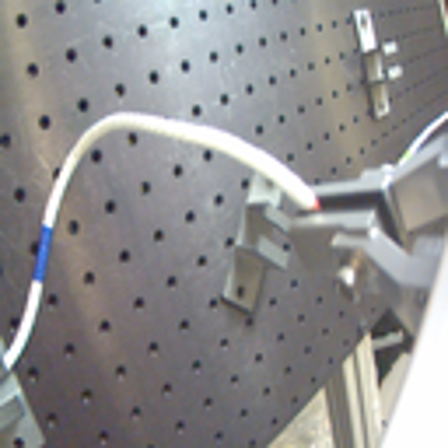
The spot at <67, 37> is 0.000 metres above the tabletop.
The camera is 0.222 metres above the tabletop.
